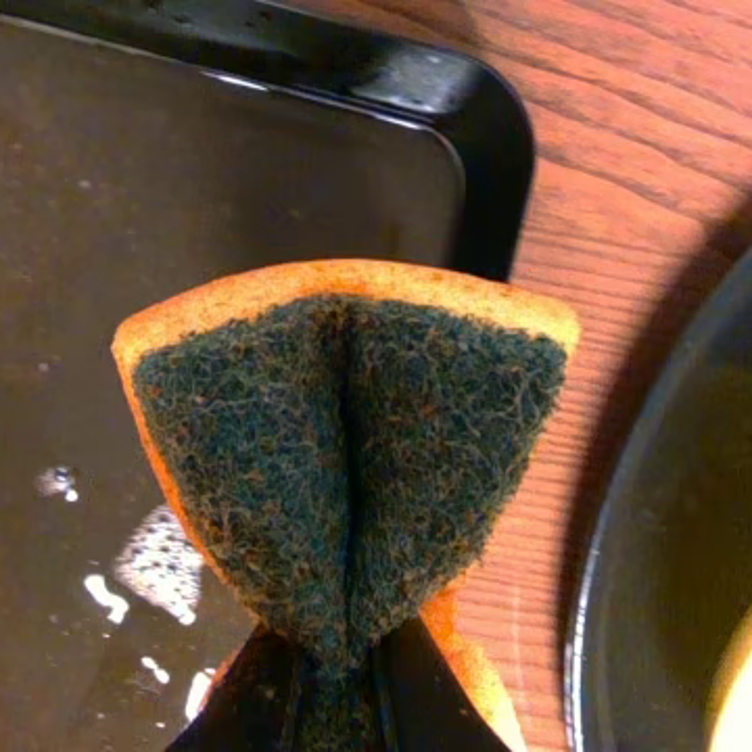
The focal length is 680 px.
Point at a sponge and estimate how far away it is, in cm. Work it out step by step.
Location: (343, 385)
Endpoints: (202, 554), (565, 360)
Apparent span = √((565 − 202)² + (554 − 360)²) = 412 px
Physical span ≈ 4.8 cm
Distance from the camera = focal length × physical span / apparent span = 680 × 4.8 / 412 = 7.9 cm
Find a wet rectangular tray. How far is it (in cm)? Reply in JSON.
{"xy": [5, 166], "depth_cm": 19.0}
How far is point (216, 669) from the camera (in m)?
0.213
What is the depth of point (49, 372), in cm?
19.8
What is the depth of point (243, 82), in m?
0.196
